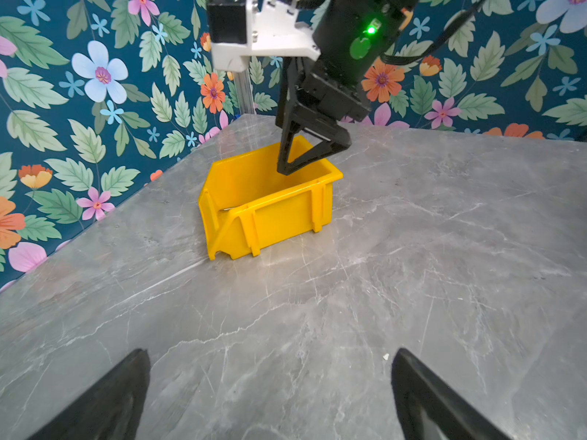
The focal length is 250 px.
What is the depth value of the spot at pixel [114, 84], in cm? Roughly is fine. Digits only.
42
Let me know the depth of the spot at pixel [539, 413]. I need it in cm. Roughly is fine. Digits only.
20
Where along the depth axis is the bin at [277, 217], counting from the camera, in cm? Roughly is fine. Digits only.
31
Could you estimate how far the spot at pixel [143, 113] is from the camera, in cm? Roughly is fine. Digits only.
48
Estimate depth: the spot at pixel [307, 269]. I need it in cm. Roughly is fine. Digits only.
31
